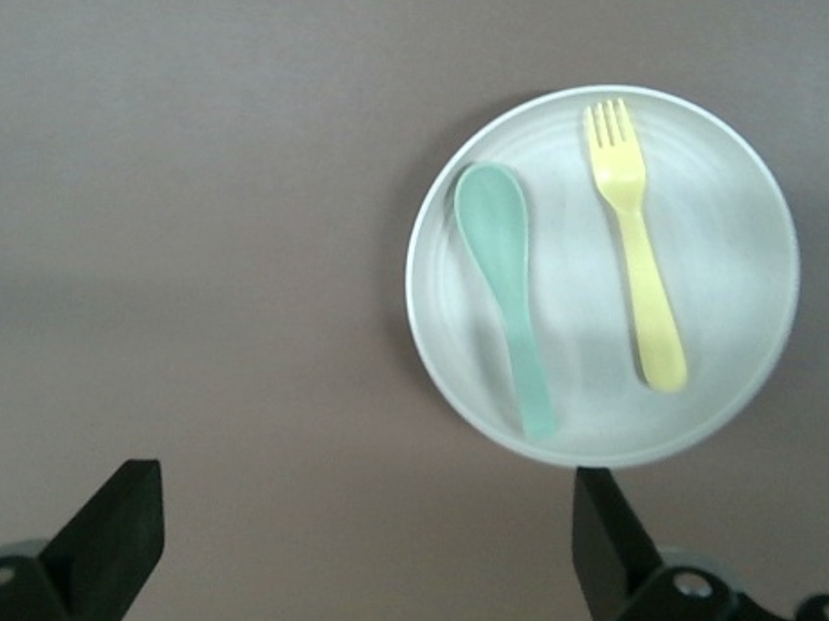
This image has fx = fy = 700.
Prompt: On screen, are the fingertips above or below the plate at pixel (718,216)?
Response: below

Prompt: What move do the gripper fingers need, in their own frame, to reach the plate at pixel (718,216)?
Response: right by 17.2 centimeters, then up by 5.7 centimeters, then forward by 21.3 centimeters

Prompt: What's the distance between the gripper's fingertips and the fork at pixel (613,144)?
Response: 25.6 centimeters

